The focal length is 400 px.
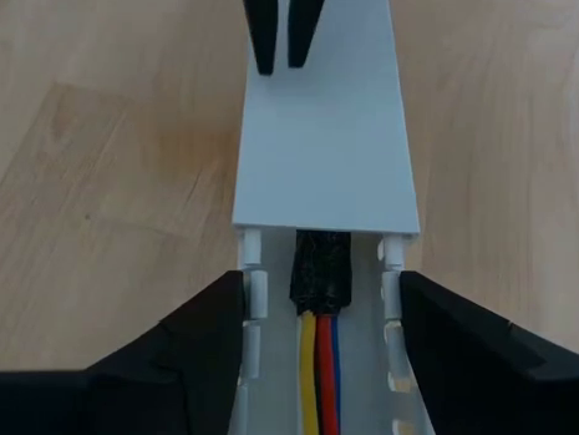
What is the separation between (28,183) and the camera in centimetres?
16.1

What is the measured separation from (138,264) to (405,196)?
100 millimetres

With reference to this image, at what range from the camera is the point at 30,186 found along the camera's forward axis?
0.527 feet

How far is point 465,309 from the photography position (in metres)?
0.081

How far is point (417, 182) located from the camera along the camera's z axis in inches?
6.73

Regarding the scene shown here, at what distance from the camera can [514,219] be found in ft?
0.548

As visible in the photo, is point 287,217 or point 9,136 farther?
point 9,136

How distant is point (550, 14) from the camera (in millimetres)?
213

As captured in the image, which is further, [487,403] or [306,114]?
[306,114]

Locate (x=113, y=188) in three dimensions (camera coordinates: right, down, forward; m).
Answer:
(-0.071, -0.012, 0.162)

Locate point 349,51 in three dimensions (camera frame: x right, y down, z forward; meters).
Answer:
(0.019, -0.054, 0.132)

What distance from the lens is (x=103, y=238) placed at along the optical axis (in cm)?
15.4

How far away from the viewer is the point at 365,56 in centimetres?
13.2

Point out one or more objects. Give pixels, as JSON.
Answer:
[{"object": "cables", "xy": [319, 379]}]

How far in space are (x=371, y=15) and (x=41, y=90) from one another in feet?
0.477

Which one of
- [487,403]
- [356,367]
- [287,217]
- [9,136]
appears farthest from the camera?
[9,136]

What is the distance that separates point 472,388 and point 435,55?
0.560ft

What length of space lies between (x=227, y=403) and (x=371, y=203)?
0.060 meters
